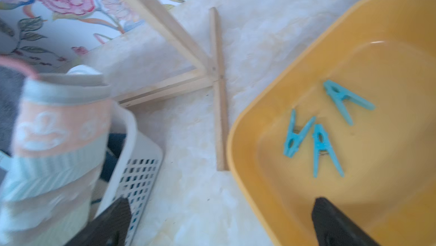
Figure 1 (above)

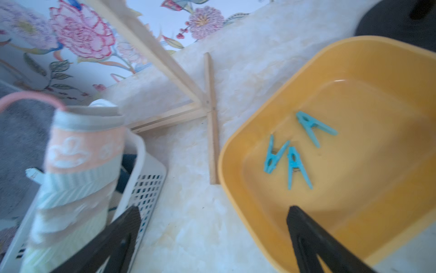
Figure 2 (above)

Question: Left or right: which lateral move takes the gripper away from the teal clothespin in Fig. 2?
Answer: left

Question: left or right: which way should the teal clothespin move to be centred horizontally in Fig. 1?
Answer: left

